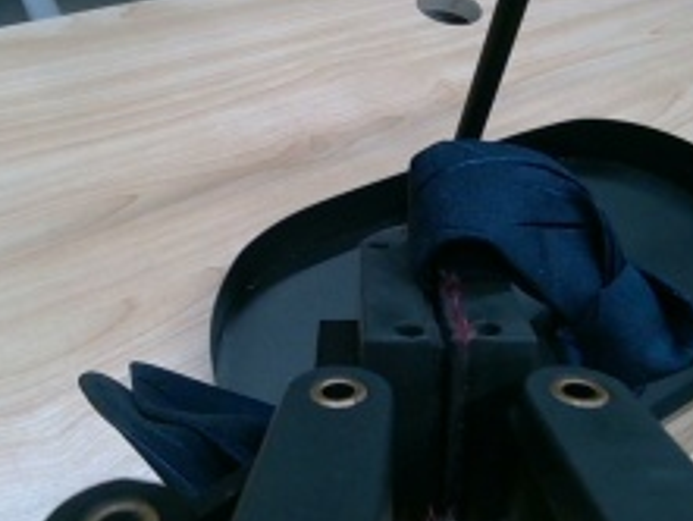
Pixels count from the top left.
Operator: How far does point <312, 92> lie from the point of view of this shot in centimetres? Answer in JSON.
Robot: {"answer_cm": 41.4}
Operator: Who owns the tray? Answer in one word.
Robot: Unknown
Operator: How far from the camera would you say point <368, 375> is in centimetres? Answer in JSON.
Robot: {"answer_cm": 7.6}
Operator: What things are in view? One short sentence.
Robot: A dark gripper, dark blue fabric, a dark tray with a raised rim, a thin dark rod and a light wood-grain tabletop are in view.
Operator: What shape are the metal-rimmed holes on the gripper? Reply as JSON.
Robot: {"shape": "round"}
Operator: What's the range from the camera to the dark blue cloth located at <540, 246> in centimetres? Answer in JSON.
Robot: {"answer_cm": 9.5}
